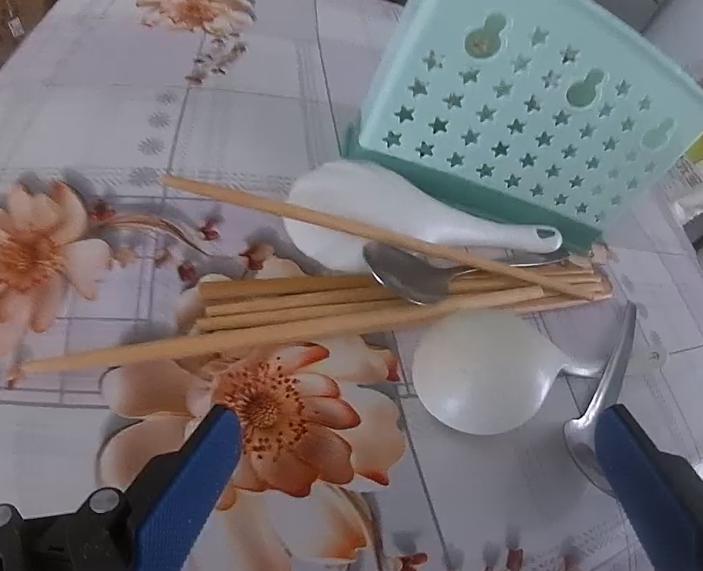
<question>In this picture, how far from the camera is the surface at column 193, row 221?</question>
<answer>19.0 cm</answer>
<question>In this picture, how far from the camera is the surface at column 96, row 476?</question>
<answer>11.6 cm</answer>
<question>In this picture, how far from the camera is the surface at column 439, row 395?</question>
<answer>17.1 cm</answer>
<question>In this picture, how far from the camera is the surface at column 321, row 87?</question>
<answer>28.9 cm</answer>
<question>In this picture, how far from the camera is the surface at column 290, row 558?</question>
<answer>12.0 cm</answer>
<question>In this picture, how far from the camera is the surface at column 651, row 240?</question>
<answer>33.5 cm</answer>
